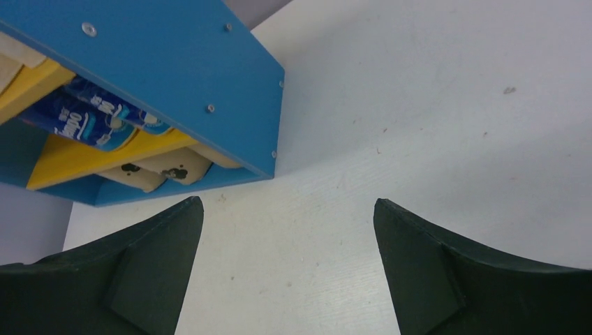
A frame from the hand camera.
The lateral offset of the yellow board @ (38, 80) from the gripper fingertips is 22 centimetres to the left.
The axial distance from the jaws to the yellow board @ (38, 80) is 15 centimetres.
